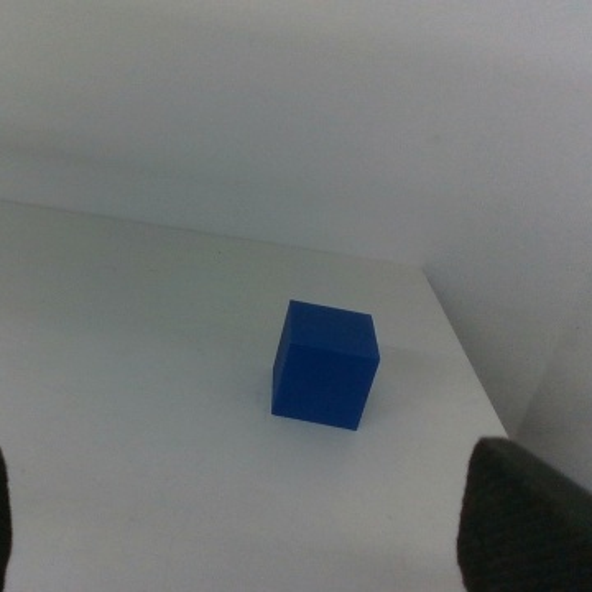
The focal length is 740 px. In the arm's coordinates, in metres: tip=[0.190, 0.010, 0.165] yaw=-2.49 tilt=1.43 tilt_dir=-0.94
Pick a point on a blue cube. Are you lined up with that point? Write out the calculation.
Blue cube: at (326, 360)
Spot straight below the gripper: below the image
Offset right in the image ≈ 0.084 m
Offset up in the image ≈ 0.242 m
Image right, in the arm's axes = (cos(yaw), sin(yaw)) = (cos(-2.49), sin(-2.49)) = (-0.795, -0.606)
Image up, in the arm's axes = (-sin(yaw), cos(yaw)) = (0.606, -0.795)
Move = offset right × image right + offset up × image up = 0.084 × (-0.795, -0.606) + 0.242 × (0.606, -0.795) = (0.080, -0.243) m
New position = tip + move = (0.190, 0.010) + (0.080, -0.243) = (0.270, -0.233) m
Distance to move = √(0.080² + (-0.243)²) = 0.256 m
Lined up (within 0.02 m)? 0.256 ≥ 0.02, so no
